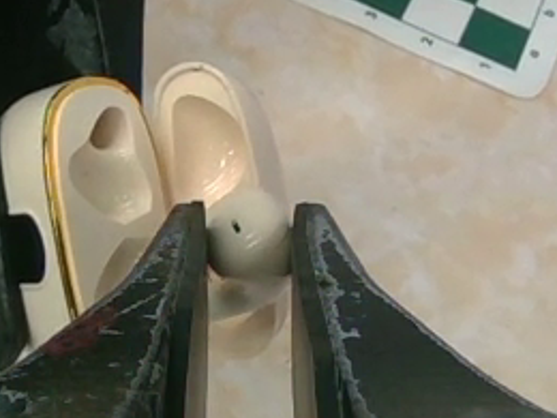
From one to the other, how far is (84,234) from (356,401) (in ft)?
0.289

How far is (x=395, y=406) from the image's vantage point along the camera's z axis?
7.6 cm

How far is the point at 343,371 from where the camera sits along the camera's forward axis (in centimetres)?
8.5

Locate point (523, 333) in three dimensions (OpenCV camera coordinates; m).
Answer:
(0.121, 0.060, 0.465)

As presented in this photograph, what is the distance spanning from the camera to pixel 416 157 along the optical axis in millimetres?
509

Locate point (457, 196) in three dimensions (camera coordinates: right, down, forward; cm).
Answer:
(9.6, -0.8, 49.9)

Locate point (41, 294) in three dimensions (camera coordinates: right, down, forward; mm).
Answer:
(-40, 14, 160)

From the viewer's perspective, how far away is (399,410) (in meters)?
0.075

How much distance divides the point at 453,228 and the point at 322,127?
0.089 metres

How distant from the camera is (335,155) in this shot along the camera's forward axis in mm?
503

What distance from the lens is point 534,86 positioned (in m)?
0.541

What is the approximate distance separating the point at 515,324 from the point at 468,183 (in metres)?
0.081

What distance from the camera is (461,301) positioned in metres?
0.469

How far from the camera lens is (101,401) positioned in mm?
76

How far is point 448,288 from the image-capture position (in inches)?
18.59
